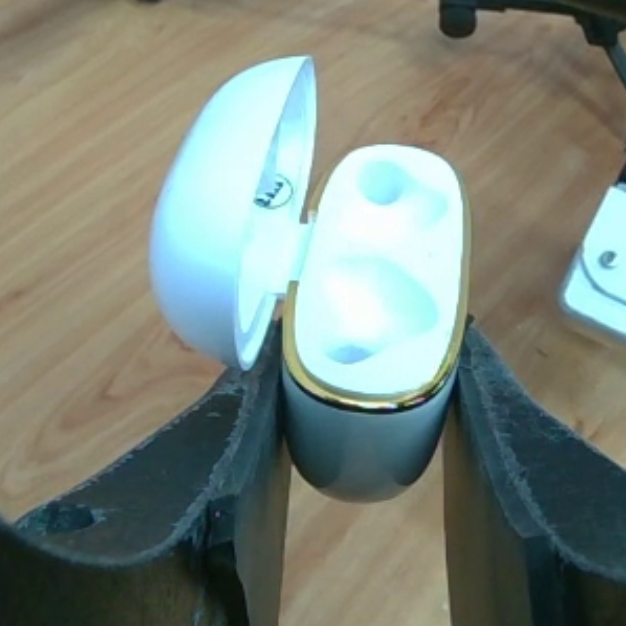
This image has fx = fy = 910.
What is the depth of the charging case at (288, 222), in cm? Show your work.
True size ≈ 4.7 cm
Edge pixels: (197, 119), (447, 401)
Size in the image = √((447 - 197)² + (401 - 119)²) = 377 px
Distance = focal length · true size / size in the image = 910 · 4.7 / 377 = 11.3 cm
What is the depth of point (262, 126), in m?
0.11
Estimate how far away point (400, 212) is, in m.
0.13
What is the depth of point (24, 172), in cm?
45.8
